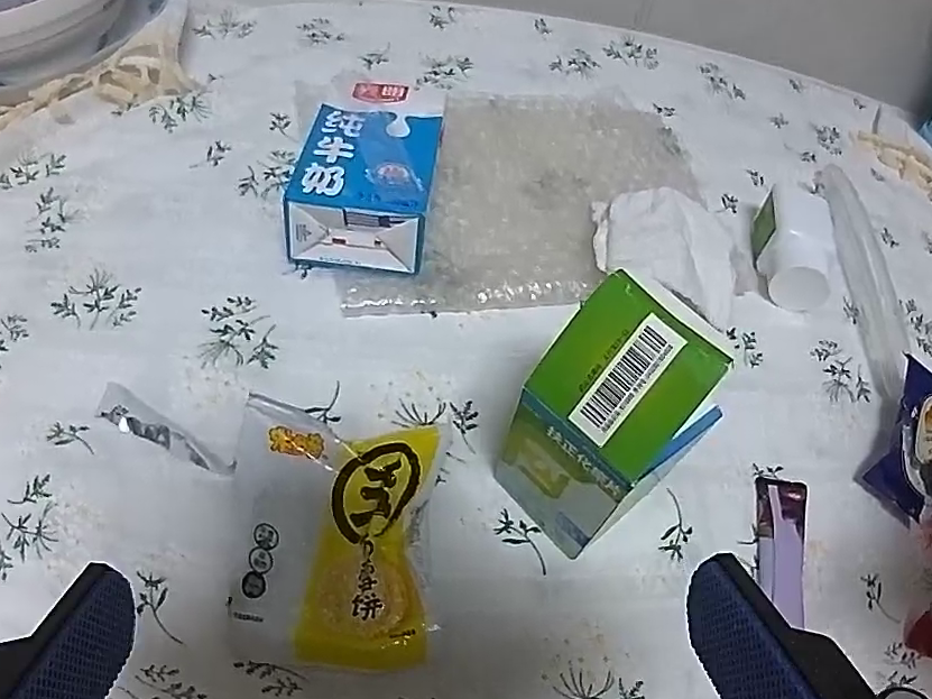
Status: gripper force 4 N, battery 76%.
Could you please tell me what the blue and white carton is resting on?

The blue and white carton is resting on a sheet of bubble wrap.

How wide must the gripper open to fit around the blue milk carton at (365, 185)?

Approx. 6.4 centimeters.

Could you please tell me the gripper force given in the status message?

The gripper force is given as 4 N.

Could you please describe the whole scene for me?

Various packages and small items are spread over a pale tablecloth with a leafy plant pattern. They include cartons, a yellow snack packet, a crumpled tissue and a small white bottle. Two dark gripper fingers reach in from the bottom corners.

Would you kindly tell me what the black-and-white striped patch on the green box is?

It is a barcode printed on a white label.

